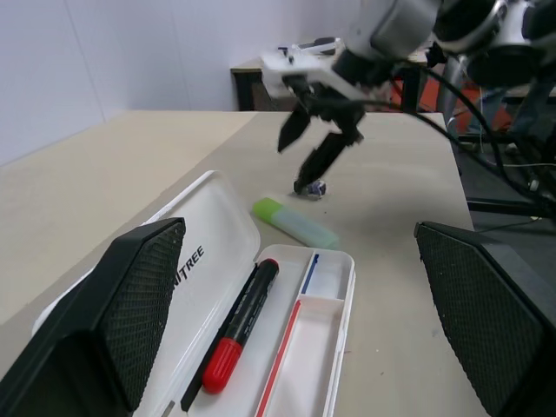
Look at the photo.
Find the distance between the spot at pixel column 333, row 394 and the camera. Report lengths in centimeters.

20.2 cm

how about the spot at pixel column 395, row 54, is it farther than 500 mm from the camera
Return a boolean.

false

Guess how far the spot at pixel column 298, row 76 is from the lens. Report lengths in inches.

11.6 in

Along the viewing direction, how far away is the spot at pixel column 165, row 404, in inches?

7.6 in

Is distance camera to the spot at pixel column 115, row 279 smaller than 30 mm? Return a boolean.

false

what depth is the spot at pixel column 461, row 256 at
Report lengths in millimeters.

79 mm

